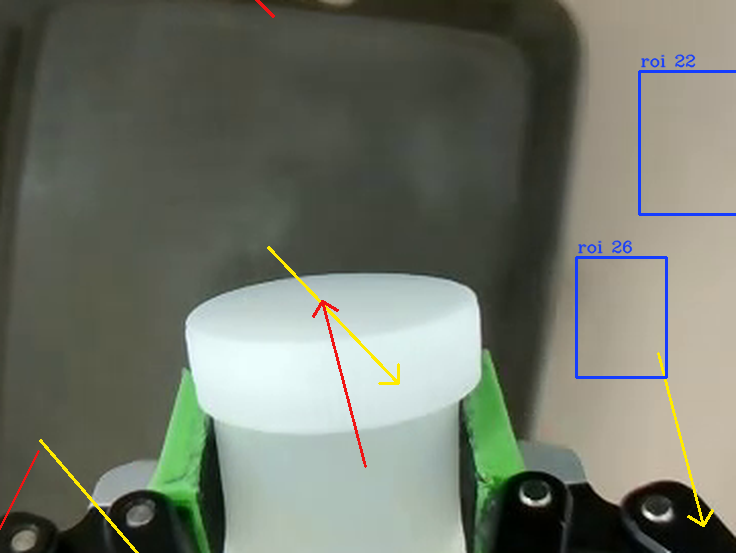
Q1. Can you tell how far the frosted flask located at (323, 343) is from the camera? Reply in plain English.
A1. The camera sees the frosted flask located at (323, 343) at a depth of 12.1 cm.

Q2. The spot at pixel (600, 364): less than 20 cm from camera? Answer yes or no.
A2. no

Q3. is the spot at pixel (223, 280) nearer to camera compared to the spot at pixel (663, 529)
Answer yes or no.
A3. no

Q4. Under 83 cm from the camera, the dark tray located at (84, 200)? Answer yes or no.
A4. yes

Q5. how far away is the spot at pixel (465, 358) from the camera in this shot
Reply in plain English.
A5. Measured from the camera, the spot at pixel (465, 358) is 13.4 cm away.

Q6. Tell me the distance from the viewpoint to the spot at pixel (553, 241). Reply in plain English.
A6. From the viewpoint of this photo, the spot at pixel (553, 241) is 30.5 cm away.

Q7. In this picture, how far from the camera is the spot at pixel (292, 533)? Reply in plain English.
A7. The spot at pixel (292, 533) is at a depth of 12.8 cm.

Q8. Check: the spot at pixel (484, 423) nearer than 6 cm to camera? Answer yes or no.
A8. no

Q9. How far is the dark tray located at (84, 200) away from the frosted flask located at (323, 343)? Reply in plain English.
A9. The actual distance between the dark tray located at (84, 200) and the frosted flask located at (323, 343) is close to 26.0 cm.

